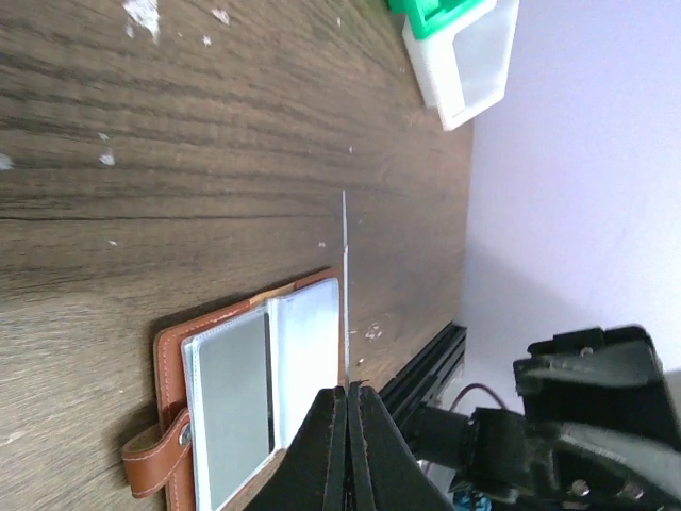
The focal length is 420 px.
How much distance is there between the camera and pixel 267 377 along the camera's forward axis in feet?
0.761

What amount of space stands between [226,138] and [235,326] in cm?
9.1

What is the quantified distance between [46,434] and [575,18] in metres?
0.811

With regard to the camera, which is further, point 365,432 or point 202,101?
point 202,101

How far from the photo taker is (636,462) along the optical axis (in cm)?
16.5

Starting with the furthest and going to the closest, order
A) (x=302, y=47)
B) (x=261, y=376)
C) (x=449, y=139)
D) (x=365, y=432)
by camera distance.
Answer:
(x=449, y=139) > (x=302, y=47) > (x=261, y=376) > (x=365, y=432)

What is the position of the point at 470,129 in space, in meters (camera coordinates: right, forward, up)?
(0.202, 0.666, 0.208)

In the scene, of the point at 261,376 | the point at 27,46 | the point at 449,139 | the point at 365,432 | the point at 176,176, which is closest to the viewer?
the point at 365,432

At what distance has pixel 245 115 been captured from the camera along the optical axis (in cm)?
21.0

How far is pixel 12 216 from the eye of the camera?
12.5 centimetres

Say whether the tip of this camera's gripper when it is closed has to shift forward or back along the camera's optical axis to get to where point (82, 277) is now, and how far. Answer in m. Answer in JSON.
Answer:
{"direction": "forward", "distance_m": 0.050}

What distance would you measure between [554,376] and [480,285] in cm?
60.4

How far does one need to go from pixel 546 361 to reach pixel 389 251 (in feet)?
0.792

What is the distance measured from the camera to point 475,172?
0.737 meters

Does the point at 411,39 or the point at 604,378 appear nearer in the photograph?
the point at 604,378

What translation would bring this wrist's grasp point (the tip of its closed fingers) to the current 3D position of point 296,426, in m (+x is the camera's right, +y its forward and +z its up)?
(-0.031, 0.167, -0.071)

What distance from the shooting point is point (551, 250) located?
69.9 centimetres

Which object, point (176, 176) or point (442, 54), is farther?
point (442, 54)

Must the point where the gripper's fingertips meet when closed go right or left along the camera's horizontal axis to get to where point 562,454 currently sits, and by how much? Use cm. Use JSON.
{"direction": "right", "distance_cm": 10.5}

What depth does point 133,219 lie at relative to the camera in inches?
6.33

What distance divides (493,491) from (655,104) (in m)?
0.591

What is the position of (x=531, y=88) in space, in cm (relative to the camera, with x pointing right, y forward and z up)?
(30.8, 68.2, 28.1)

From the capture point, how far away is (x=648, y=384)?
0.651 ft

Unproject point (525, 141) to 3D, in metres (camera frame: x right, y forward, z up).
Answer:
(0.302, 0.695, 0.198)

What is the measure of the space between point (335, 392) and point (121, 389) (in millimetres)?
117

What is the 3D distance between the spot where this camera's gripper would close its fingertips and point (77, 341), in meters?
0.108

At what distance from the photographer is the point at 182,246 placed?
0.183m
